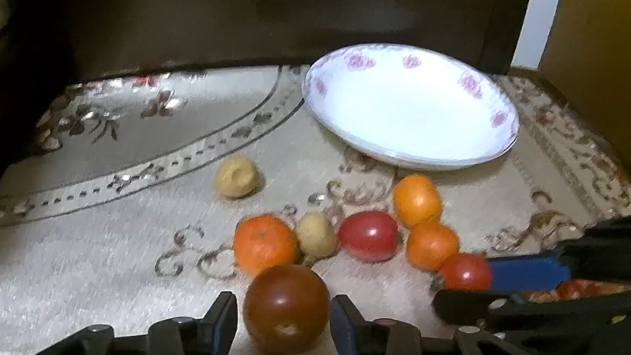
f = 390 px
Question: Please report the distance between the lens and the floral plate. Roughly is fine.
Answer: 318mm from the camera.

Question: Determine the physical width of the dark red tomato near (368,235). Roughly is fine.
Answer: roughly 33mm

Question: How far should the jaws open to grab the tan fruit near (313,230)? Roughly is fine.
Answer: Somewhere near 20mm.

